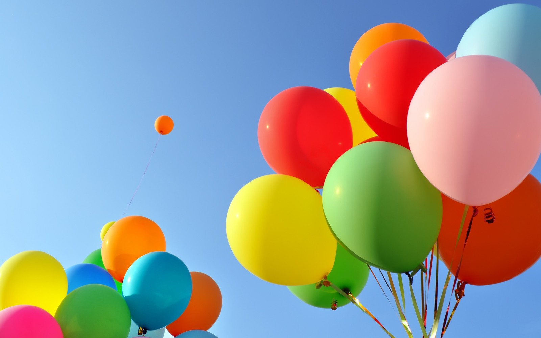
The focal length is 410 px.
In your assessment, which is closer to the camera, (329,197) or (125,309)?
(329,197)

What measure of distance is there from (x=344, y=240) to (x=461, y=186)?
31.4 inches

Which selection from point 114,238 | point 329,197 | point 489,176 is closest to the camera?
point 489,176

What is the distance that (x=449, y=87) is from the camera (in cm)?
221

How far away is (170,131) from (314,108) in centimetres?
463

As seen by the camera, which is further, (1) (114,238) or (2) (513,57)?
(1) (114,238)

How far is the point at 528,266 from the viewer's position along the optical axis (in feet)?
9.41

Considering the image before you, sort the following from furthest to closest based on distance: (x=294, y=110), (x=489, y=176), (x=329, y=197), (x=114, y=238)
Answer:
(x=114, y=238) → (x=294, y=110) → (x=329, y=197) → (x=489, y=176)

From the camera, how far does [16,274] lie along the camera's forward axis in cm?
370

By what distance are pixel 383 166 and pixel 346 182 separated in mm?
245

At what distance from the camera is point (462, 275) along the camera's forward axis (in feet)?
9.68

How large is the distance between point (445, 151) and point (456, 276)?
1.12 m

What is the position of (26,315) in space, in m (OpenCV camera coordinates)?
(-1.85, 1.11, 3.13)

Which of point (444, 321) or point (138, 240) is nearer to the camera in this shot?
point (444, 321)

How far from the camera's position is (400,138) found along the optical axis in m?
3.01

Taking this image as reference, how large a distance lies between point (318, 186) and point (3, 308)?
2916 millimetres

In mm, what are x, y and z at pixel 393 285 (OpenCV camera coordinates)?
(923, 872, 3090)

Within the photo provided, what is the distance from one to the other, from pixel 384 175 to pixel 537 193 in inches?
46.3

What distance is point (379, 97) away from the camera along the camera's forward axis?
9.50 ft

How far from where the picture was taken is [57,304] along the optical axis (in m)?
3.77

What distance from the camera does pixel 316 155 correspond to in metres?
3.12

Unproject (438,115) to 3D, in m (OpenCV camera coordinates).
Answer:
(0.89, -0.28, 2.20)

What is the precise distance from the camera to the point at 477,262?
9.36 ft
